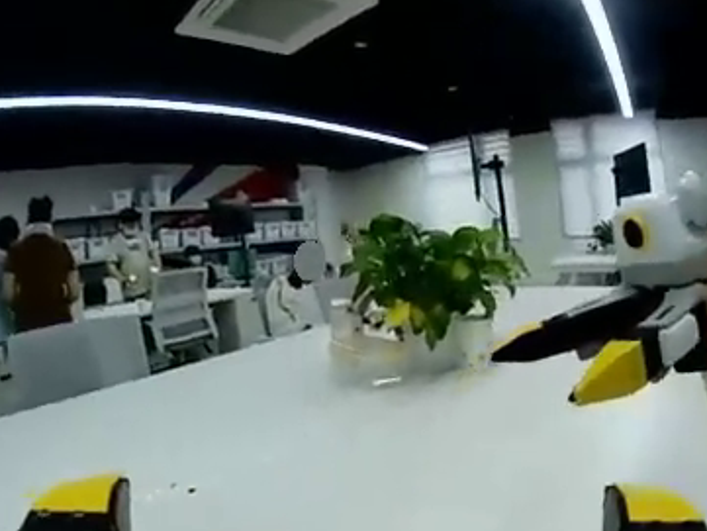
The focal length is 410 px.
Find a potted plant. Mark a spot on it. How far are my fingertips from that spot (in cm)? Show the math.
Where the fingertips would meet: pixel (368, 454), depth ≈ 12.4 cm
Potted plant: pixel (425, 279), depth ≈ 79.6 cm
Forward = object depth - fingertip depth = 79.6 - 12.4 = 67.2 cm
Right of the fingertips ≈ 9.9 cm
Down from the fingertips ≈ -8.1 cm
Straight-line distance = sqrt(forward^2 + right^2 + down^2) = sqrt(67.2^2 + 9.9^2 + (-8.1)^2) = 68.4 cm
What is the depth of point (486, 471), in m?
0.463
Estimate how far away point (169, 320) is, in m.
2.725
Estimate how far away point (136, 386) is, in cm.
89.6
